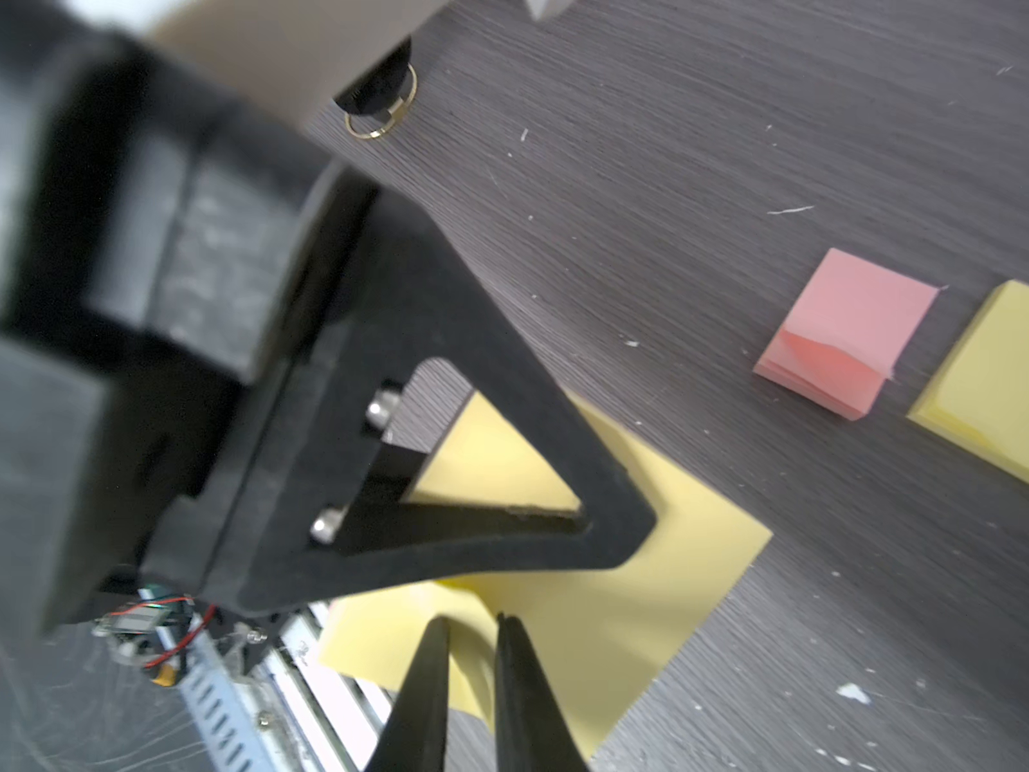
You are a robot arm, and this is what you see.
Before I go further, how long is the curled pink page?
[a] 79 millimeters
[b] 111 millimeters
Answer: [a]
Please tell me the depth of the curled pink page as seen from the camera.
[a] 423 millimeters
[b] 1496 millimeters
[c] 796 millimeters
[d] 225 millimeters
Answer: [d]
